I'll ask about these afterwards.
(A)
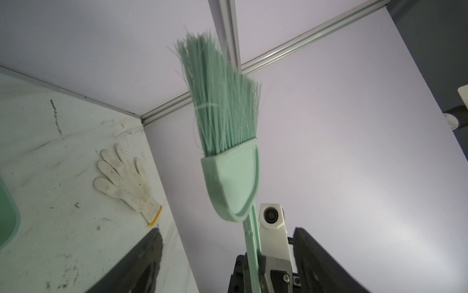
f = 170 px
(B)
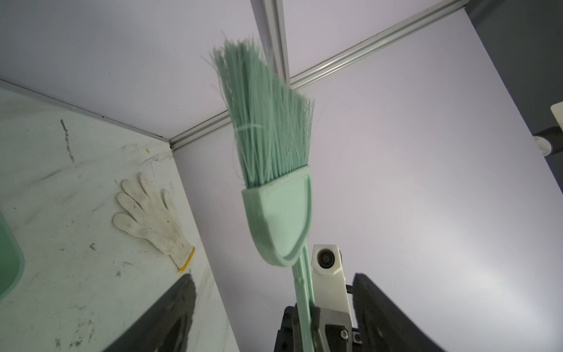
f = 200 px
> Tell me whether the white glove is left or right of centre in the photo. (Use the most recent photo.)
left
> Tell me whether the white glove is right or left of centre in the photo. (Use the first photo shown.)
left
